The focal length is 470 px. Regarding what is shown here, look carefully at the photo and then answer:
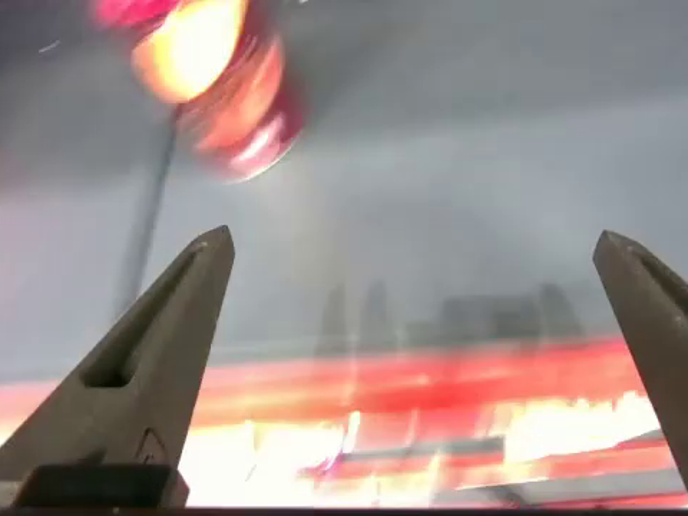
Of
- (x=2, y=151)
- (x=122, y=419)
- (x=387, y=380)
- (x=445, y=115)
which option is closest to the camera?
(x=122, y=419)

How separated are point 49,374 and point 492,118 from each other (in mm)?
264

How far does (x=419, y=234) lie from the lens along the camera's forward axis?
0.229 meters

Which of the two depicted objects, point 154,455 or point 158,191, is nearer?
point 154,455

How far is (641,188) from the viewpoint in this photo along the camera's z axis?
0.214 meters

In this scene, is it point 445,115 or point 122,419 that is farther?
point 445,115

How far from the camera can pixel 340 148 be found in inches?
10.56

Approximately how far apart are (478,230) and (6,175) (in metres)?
0.308

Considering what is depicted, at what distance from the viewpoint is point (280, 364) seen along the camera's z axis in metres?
0.213

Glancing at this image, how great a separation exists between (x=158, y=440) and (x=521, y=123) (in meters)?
0.233

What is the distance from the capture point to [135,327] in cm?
9.0

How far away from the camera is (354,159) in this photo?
26.2 cm

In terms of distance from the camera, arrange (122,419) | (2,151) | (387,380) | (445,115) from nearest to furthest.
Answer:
1. (122,419)
2. (387,380)
3. (445,115)
4. (2,151)

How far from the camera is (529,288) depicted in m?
0.202

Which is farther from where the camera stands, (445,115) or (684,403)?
(445,115)

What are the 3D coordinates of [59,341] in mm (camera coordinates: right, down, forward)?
(-144, 43, 250)

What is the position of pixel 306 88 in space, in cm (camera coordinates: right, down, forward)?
(-2.3, -10.5, 29.7)

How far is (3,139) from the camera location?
1.144 feet

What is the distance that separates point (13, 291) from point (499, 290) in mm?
263

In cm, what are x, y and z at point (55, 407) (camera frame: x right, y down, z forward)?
(-4.3, 2.3, 7.4)

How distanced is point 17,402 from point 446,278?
0.716ft

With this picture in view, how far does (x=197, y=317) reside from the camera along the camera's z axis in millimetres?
102

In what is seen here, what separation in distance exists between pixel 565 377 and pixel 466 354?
0.044 meters
